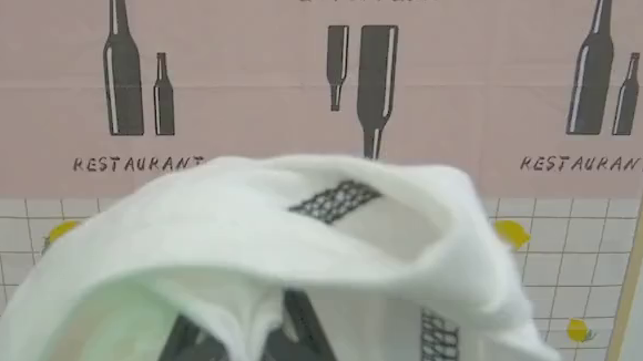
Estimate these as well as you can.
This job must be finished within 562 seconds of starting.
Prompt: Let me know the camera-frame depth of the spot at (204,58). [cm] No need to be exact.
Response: 67

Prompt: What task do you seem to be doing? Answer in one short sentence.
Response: I seem to be handling a piece of white fabric.

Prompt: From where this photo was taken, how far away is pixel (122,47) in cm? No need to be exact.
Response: 66

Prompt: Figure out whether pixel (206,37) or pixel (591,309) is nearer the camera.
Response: pixel (206,37)

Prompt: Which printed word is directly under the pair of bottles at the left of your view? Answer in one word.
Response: Restaurant

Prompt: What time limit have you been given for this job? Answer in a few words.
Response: 562 seconds

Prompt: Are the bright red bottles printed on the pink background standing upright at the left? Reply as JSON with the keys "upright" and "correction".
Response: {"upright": true, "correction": "The bottles at the left are dark grey, not bright red."}

